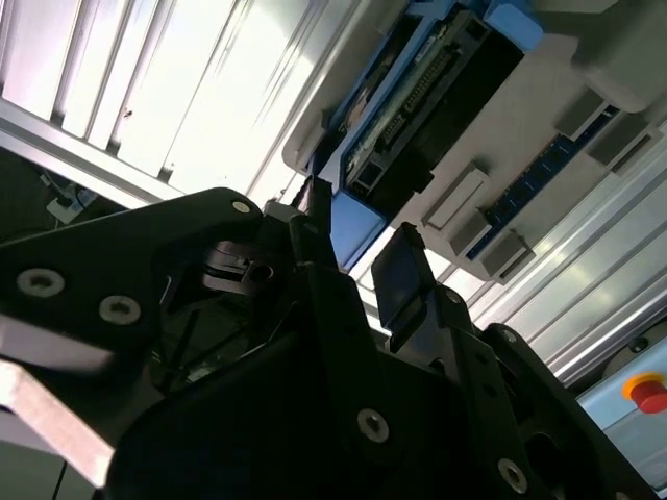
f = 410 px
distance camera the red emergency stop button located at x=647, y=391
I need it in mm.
358 millimetres
